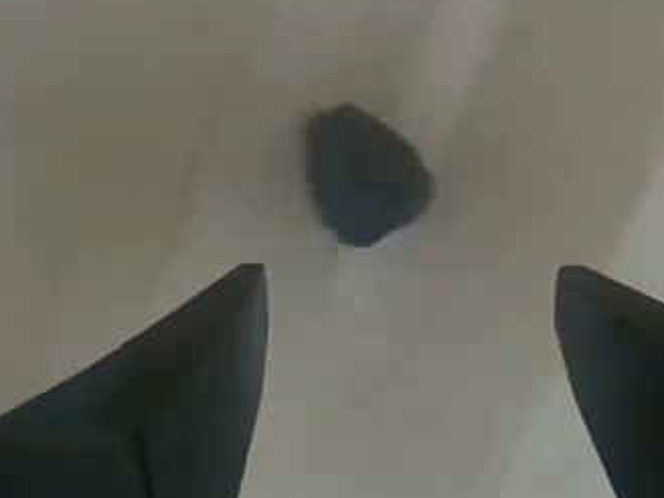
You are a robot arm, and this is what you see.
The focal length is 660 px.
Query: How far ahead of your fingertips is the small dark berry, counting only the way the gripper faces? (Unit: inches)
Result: 1.2 inches
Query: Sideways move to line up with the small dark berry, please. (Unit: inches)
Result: left: 0.2 inches
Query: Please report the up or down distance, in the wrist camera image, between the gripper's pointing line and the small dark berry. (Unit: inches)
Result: up: 0.4 inches
